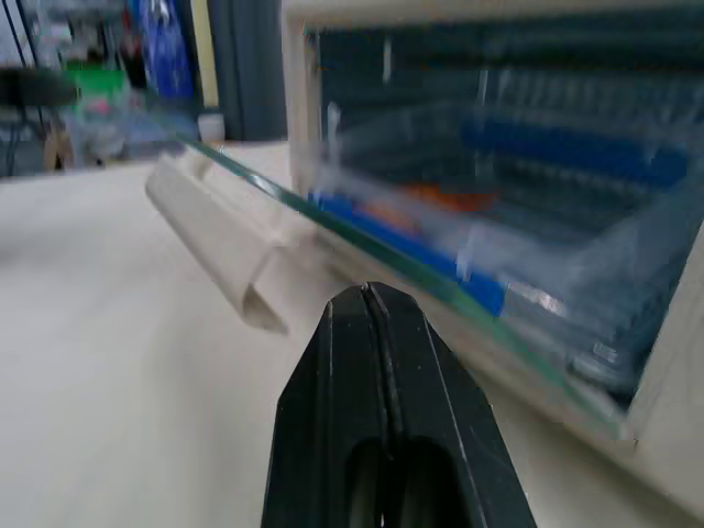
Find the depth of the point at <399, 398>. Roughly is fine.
about 6 cm

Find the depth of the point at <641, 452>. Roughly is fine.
about 15 cm

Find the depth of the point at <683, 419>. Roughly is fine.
about 14 cm

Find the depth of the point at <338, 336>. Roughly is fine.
about 7 cm

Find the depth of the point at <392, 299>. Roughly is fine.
about 8 cm

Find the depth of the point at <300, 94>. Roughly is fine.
about 29 cm

